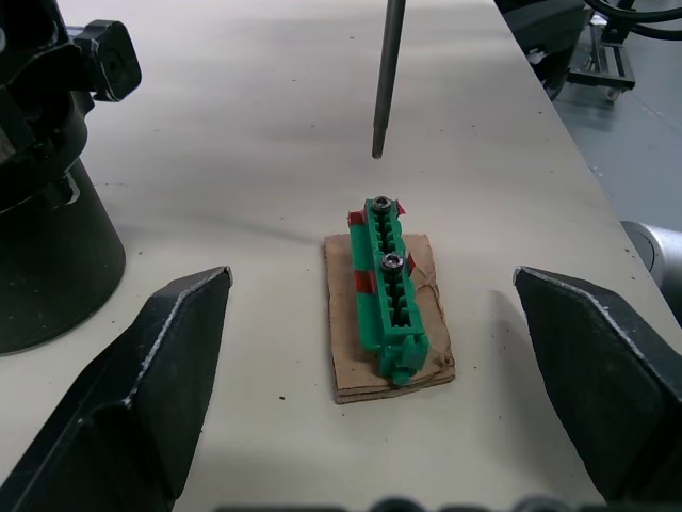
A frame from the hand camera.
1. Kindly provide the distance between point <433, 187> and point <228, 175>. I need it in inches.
They're about 2.9 inches apart.
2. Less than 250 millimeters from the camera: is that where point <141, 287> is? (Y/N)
Y
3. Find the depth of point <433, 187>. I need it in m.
Somewhere near 0.146 meters.
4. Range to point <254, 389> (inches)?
Maybe 3.7 inches.
